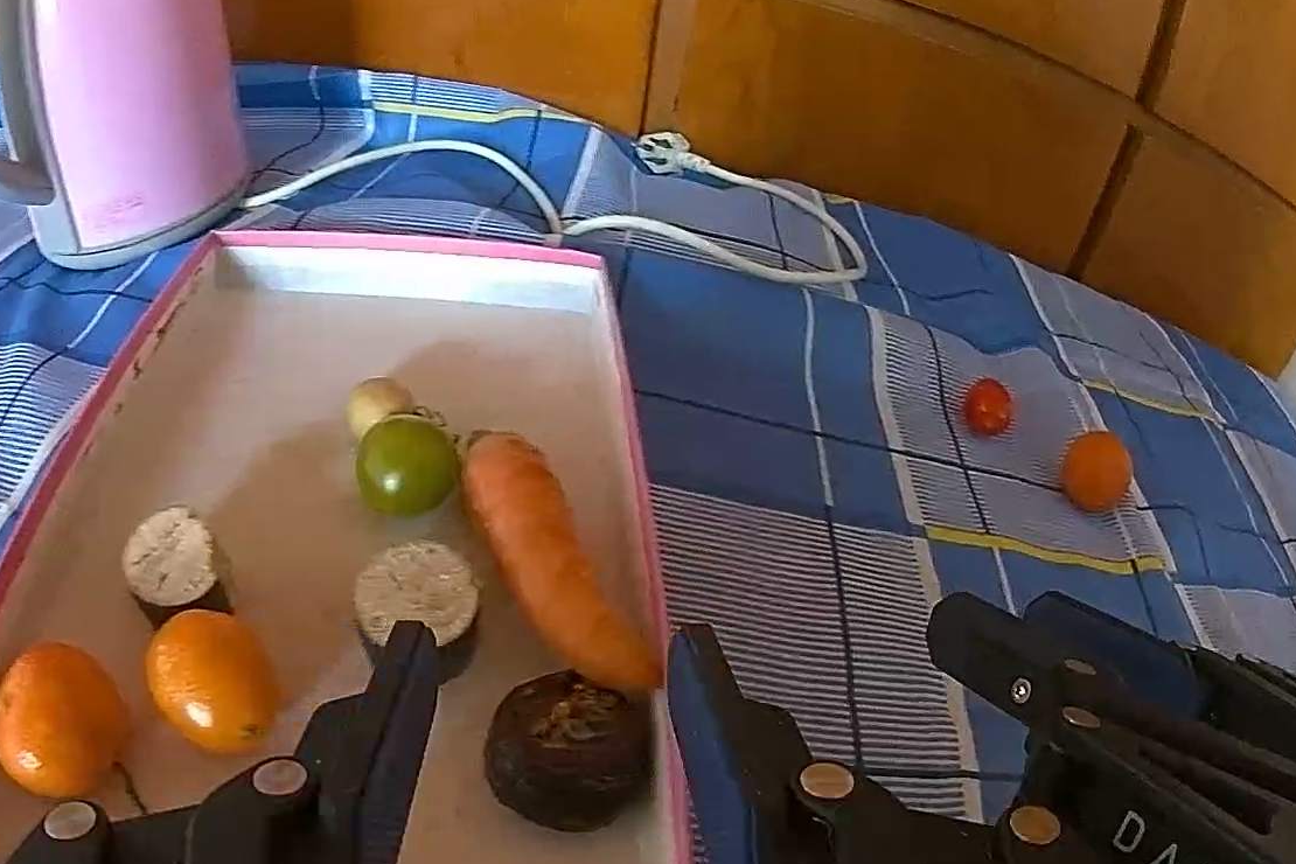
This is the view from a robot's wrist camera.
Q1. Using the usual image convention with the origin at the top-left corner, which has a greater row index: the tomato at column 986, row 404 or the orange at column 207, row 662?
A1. the orange

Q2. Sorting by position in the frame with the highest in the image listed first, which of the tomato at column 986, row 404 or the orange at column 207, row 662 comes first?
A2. the tomato

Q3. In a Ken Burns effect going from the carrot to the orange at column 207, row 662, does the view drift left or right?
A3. left

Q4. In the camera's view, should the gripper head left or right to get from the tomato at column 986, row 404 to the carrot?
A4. left

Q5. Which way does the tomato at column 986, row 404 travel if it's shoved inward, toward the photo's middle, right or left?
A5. left

